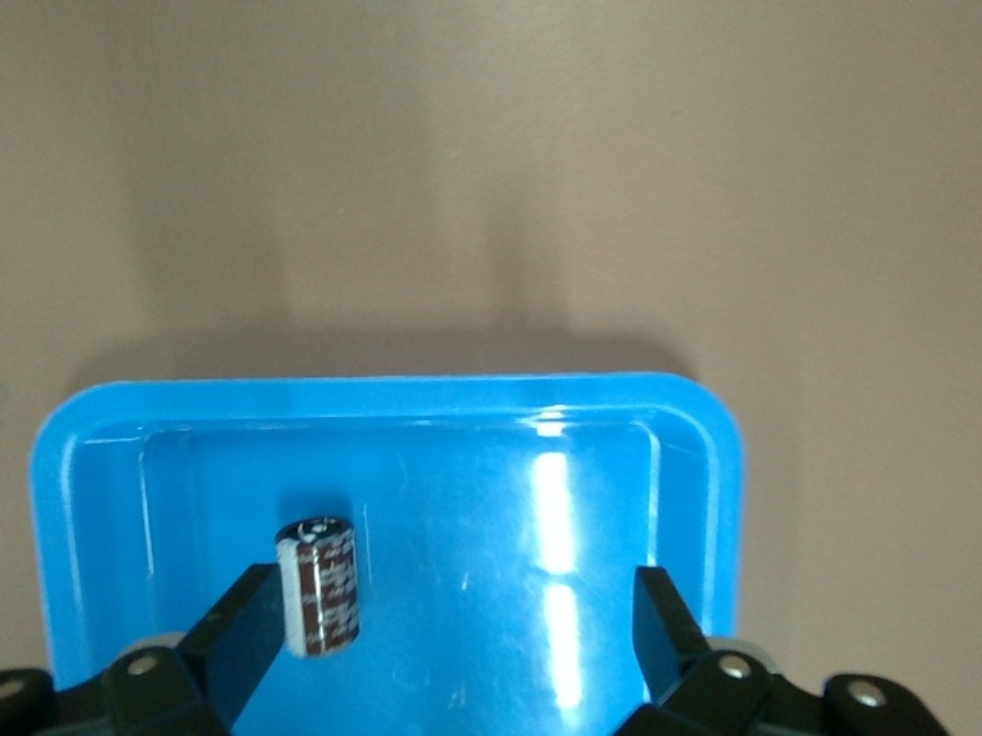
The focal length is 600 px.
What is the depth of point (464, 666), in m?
0.260
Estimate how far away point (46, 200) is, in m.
0.226
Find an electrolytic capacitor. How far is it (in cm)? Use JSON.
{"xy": [315, 548], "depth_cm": 21.9}
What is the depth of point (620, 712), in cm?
26.8
